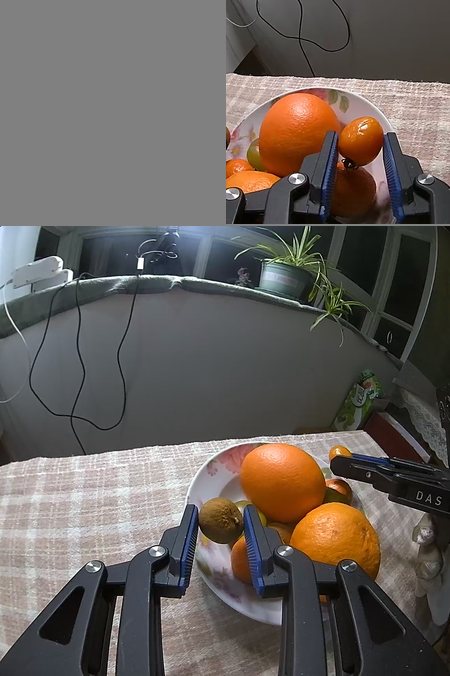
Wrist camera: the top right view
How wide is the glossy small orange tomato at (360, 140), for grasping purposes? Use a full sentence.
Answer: The width across the glossy small orange tomato at (360, 140) works out to 1.1 in.
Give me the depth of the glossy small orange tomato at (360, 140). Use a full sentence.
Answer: The range from the camera to the glossy small orange tomato at (360, 140) is 4.3 in.
